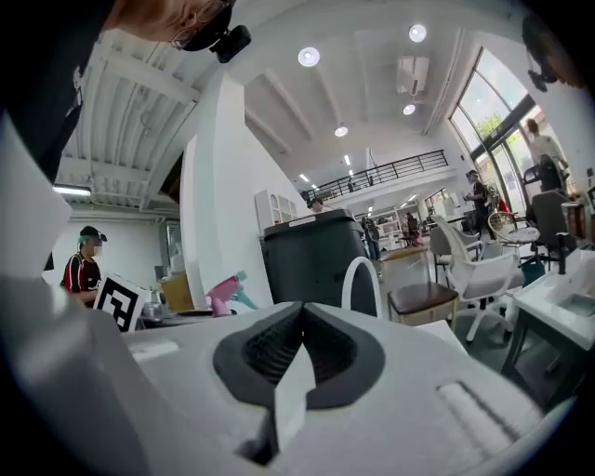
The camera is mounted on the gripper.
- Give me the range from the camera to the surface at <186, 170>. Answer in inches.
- ~49.2 in
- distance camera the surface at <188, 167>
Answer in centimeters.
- ~127.0 cm
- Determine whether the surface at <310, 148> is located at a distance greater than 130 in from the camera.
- Yep
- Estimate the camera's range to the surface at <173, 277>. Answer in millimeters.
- ~1123 mm
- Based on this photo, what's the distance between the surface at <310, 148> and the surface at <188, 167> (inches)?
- ~214.8 in
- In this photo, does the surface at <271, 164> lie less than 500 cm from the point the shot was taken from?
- Yep
